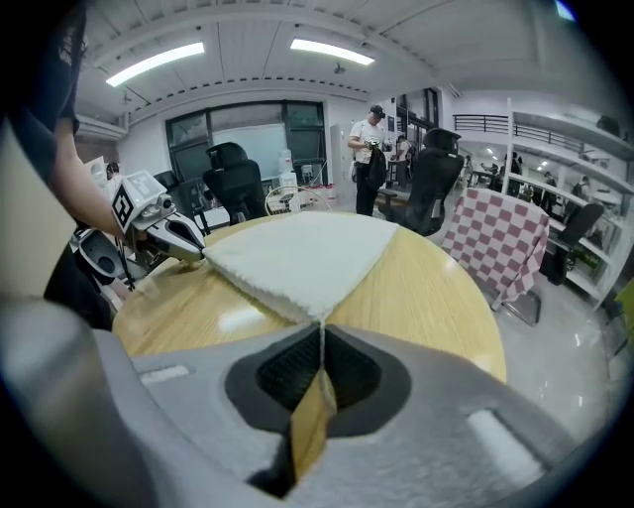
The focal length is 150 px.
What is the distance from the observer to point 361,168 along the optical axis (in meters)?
1.91

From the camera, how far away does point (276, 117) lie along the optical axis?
2.74 metres

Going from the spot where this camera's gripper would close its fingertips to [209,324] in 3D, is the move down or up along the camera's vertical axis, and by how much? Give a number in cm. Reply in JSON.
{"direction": "down", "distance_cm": 3.1}

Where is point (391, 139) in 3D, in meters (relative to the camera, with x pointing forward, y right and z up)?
(3.607, 2.113, 3.266)

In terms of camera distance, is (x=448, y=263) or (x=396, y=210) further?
(x=396, y=210)

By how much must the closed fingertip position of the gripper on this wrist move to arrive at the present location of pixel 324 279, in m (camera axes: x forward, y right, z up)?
(0.057, 0.011, 0.020)

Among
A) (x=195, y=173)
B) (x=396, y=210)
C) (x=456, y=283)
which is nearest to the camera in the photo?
(x=456, y=283)

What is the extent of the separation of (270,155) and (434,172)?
3390 mm

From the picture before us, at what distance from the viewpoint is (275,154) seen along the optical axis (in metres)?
3.11

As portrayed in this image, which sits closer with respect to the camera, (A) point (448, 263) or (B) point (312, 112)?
(A) point (448, 263)

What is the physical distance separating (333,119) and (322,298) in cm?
421.7

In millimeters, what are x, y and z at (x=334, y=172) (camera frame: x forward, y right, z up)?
(3323, 331, 1842)

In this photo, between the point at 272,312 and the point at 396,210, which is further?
the point at 396,210

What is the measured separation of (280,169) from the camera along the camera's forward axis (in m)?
2.84

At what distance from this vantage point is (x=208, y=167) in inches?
98.29

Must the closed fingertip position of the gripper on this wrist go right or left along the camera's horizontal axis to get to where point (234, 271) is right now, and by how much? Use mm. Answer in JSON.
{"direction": "left", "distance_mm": 111}

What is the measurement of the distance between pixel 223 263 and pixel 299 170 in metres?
3.88

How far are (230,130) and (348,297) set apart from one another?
4021 millimetres

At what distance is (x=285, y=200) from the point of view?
1.31 meters

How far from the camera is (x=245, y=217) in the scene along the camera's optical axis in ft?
3.72

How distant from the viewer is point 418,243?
239 millimetres

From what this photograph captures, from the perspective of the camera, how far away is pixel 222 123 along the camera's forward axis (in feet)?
7.56

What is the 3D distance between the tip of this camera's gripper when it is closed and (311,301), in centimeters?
4.0

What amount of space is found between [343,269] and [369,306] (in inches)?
2.19

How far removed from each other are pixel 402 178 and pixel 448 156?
3520mm

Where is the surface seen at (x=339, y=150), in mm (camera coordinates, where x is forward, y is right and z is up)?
(2901, 410, 2159)

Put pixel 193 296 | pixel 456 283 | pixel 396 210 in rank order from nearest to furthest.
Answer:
pixel 456 283 → pixel 193 296 → pixel 396 210
